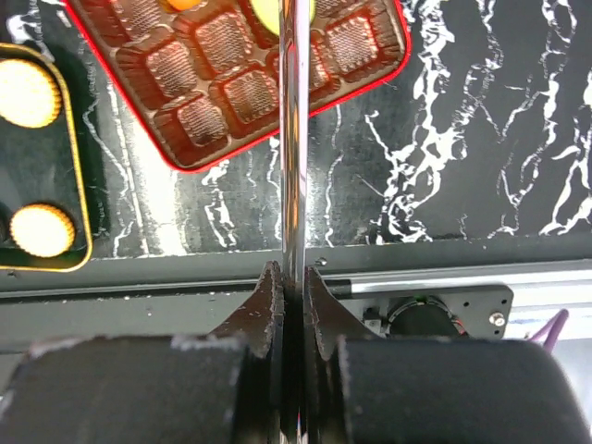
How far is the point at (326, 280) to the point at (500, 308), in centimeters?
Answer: 18.5
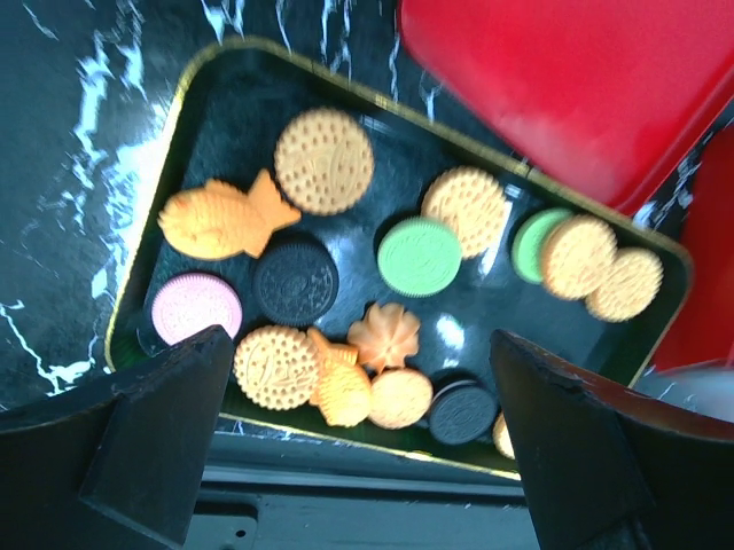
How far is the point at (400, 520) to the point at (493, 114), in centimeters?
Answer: 28.4
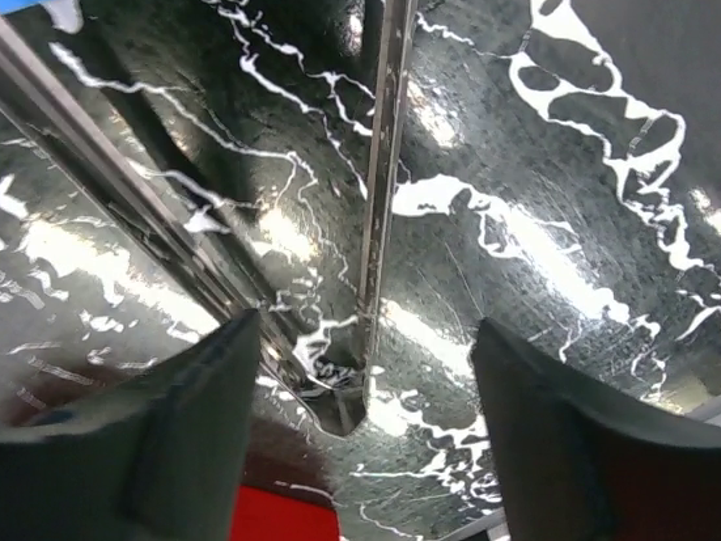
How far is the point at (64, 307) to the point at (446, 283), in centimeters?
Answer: 13.3
